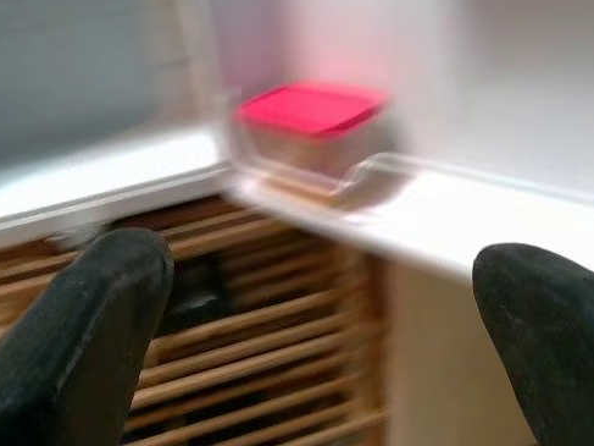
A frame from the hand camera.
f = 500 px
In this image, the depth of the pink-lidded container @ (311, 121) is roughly 30.4 cm.
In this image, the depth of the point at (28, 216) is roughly 44.4 cm.
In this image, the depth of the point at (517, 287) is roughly 8.6 cm.
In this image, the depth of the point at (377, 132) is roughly 32.9 cm.
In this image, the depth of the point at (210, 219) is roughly 45.0 cm.
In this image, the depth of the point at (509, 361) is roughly 9.1 cm.
